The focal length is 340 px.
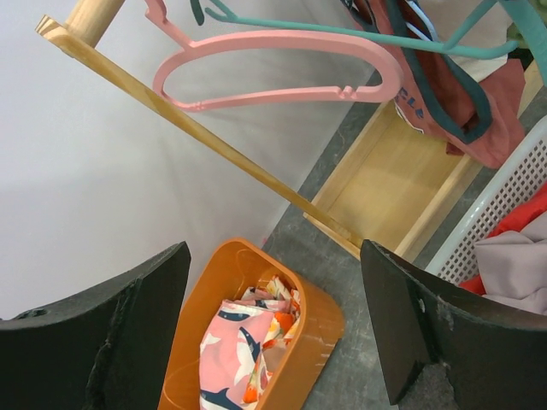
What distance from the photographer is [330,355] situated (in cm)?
62.3

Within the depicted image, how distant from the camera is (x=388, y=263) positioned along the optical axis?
113 millimetres

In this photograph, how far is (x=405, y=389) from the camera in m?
0.10

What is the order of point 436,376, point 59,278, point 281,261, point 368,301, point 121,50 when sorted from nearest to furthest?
point 436,376, point 368,301, point 121,50, point 59,278, point 281,261

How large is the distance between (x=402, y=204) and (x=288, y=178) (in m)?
0.29

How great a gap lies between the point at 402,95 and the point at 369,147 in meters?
0.23

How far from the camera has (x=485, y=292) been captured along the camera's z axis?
0.45 metres

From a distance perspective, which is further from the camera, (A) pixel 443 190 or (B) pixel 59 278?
(B) pixel 59 278

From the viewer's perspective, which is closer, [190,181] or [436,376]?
[436,376]

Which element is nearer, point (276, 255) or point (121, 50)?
point (121, 50)

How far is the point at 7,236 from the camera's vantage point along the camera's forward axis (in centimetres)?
54.2

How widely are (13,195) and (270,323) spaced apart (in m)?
0.48

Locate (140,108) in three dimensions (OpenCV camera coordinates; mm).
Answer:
(-242, -170, 584)

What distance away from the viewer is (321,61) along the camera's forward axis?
2.482 feet

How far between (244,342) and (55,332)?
625mm

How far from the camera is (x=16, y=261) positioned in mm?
563

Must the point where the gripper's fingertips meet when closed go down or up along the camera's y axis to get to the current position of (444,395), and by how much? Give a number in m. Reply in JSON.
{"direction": "down", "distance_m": 0.026}

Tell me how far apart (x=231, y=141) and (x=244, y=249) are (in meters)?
0.23

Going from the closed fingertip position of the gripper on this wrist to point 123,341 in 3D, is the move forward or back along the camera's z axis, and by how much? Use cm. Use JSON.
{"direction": "back", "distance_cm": 6.3}

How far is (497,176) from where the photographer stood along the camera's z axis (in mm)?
460

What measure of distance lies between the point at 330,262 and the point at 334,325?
14.6 centimetres

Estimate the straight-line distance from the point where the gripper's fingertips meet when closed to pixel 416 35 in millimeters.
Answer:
310

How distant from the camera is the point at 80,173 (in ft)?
1.87

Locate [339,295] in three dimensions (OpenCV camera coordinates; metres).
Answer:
(0.121, 0.176, 0.659)

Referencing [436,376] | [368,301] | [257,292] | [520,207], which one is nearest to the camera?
[436,376]

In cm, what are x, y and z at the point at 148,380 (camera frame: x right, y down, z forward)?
(-4.0, 5.4, 10.2)

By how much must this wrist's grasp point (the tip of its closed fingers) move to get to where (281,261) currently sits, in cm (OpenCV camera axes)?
(0.9, 11.3, 63.9)
